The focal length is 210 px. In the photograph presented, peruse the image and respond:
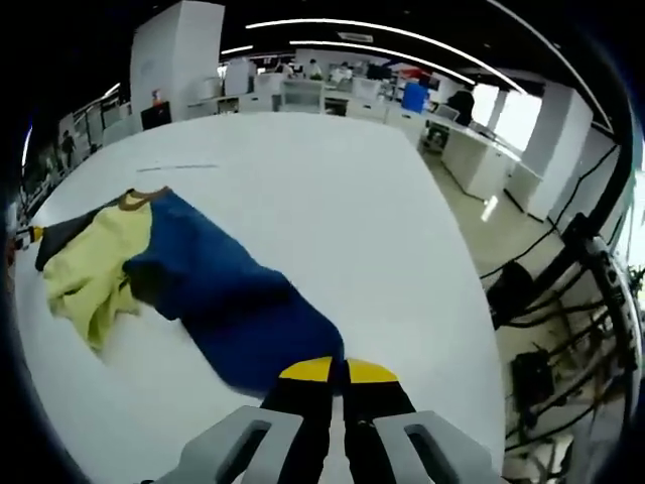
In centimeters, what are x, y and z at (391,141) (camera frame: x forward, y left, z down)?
(54.4, -17.0, -34.4)

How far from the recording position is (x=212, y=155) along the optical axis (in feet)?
1.247

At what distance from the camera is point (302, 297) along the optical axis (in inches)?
7.18

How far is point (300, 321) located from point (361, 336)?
0.165ft

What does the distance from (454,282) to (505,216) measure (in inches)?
111.02

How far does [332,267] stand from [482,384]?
190 millimetres

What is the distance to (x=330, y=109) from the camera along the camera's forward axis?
73.04 inches

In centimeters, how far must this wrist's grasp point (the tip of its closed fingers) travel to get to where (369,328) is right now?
4.7

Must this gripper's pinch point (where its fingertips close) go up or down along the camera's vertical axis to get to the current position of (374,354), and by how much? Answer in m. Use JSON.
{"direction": "down", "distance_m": 0.020}

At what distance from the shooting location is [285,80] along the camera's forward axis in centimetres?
152.5

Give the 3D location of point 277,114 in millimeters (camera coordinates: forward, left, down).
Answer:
(685, 222, -571)

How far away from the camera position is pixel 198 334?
0.143m

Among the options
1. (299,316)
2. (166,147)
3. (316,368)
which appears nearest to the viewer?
(316,368)

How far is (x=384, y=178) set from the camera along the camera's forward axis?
1.177ft

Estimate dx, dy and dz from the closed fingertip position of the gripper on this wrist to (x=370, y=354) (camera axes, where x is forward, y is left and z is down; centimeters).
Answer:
(2.8, -1.8, 2.0)

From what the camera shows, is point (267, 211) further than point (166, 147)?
No

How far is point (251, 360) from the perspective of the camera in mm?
134

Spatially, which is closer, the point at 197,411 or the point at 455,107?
the point at 197,411

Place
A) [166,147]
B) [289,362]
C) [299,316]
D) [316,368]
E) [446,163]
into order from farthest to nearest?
[446,163]
[166,147]
[299,316]
[289,362]
[316,368]

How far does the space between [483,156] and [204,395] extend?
2774 millimetres

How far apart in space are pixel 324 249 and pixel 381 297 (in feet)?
0.258

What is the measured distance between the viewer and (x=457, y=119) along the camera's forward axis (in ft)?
8.721

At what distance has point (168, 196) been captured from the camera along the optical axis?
264mm

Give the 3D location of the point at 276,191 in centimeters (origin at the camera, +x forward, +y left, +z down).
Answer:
(29.5, 8.3, -9.9)

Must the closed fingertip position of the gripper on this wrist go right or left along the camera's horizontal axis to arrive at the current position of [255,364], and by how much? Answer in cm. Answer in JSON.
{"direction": "left", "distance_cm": 6.7}

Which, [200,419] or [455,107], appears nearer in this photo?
[200,419]

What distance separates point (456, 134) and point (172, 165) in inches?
123.30
